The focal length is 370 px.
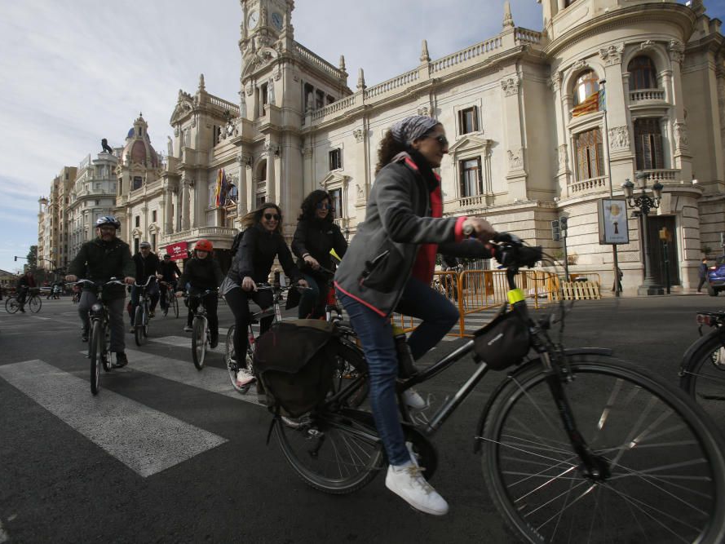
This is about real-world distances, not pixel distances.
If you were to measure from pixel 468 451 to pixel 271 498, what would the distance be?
1227 mm

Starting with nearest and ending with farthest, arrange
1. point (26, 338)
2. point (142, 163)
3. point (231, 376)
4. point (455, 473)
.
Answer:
point (455, 473) → point (231, 376) → point (26, 338) → point (142, 163)

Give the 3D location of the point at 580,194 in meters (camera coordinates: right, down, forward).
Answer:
(11.23, -4.00, 19.02)

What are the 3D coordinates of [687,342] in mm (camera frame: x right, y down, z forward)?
(4639, 1002, 5253)

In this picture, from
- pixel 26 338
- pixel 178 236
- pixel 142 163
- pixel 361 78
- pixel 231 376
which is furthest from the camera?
pixel 142 163

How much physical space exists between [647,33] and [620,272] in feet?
39.8

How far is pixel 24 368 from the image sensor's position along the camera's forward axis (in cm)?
503

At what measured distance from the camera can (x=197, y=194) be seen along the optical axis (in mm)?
40309

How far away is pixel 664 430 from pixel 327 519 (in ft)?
4.82

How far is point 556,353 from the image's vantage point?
4.93ft

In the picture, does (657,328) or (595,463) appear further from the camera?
(657,328)

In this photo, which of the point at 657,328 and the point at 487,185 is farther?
the point at 487,185

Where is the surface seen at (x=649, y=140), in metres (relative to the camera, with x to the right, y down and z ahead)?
(14.59, -6.68, 18.70)

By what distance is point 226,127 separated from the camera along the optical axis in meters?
39.4

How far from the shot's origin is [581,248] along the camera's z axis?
18.8 m

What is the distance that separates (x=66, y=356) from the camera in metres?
5.75

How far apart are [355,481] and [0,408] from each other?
365 centimetres

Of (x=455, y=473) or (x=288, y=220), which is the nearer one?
(x=455, y=473)

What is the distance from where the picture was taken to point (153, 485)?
6.88 ft

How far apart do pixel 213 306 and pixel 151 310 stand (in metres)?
5.56

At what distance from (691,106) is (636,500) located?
27.8m

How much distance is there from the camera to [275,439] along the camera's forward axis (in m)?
2.76

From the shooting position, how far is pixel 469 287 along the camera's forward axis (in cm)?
814
